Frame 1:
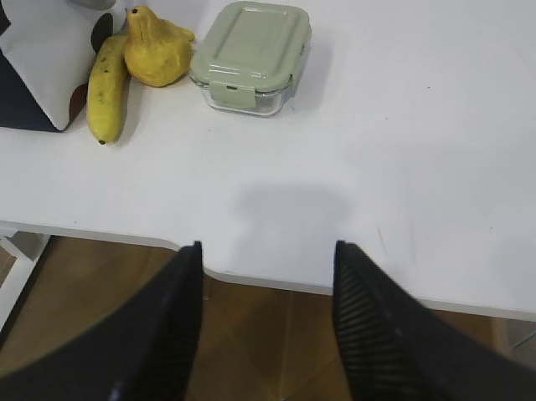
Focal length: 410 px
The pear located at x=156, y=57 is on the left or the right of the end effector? Left.
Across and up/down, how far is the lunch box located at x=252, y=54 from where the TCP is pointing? 0.7 cm to the left / 2.3 cm up.
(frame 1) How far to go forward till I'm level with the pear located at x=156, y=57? 35.8 cm.
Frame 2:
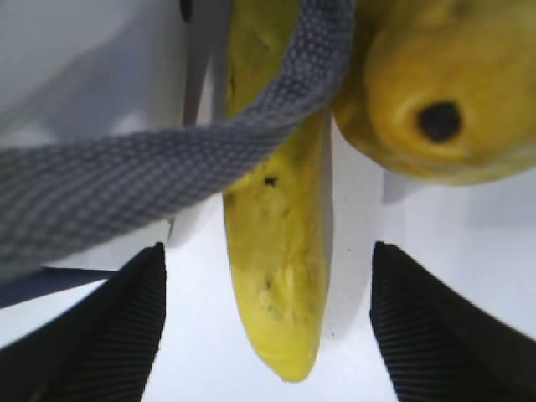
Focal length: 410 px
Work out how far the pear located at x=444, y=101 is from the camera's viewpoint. 7.0 cm.
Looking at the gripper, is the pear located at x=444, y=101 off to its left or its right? Right.
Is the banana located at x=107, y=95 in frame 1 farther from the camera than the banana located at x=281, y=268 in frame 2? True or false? True.
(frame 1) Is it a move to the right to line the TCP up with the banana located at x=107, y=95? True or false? False.
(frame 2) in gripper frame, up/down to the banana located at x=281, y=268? 0.2 cm up.
